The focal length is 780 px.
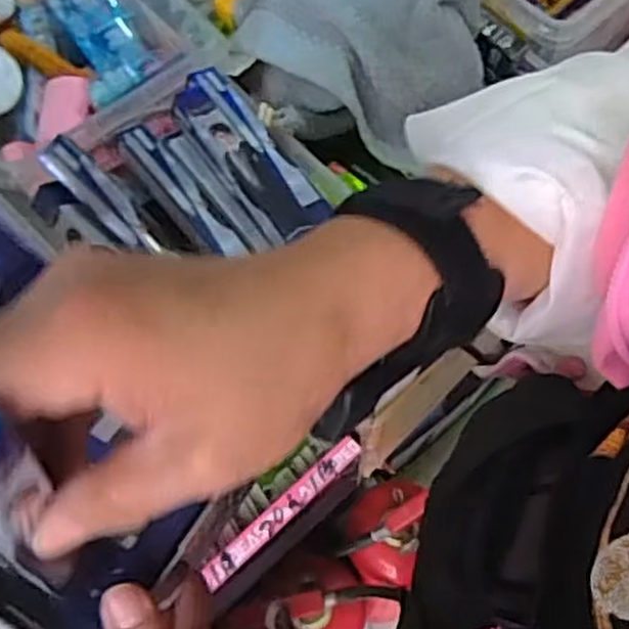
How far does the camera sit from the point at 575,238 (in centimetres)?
25.4

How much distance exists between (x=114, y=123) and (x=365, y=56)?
156 millimetres

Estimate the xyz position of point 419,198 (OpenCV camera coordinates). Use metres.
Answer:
(0.034, -0.037, 0.248)

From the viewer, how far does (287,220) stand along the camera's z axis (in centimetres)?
43.5

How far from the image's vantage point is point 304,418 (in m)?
0.221

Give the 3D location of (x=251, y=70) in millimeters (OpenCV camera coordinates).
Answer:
(-38, -154, 506)

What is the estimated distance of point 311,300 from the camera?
223 mm

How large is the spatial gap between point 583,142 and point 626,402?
0.098 m

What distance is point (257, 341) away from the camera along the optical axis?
211 millimetres

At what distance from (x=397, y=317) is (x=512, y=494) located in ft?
0.467

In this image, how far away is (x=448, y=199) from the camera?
0.244 m

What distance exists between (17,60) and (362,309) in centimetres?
37.8

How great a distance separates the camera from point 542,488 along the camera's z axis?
318 millimetres

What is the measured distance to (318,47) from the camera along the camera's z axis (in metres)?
0.491

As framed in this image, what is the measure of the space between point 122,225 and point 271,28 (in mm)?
167

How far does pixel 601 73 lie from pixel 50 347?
0.219 metres

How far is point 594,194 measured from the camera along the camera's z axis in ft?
0.810

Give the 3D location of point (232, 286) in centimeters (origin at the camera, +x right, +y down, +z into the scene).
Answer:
(-2.2, -0.8, 22.4)
